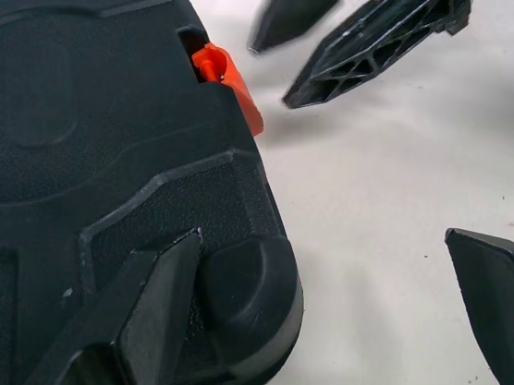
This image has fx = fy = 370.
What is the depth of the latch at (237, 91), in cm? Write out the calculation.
True size: about 3.8 cm
Endpoints: (200, 49), (263, 119)
Size in pixels = sqrt((263 - 200)^2 + (119 - 49)^2) = 94 px
Depth = focal length * true size / size in pixels = 370 * 3.8 / 94 = 15.0 cm
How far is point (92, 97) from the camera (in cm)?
12.7
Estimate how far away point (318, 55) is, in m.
0.17
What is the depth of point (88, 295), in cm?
9.2
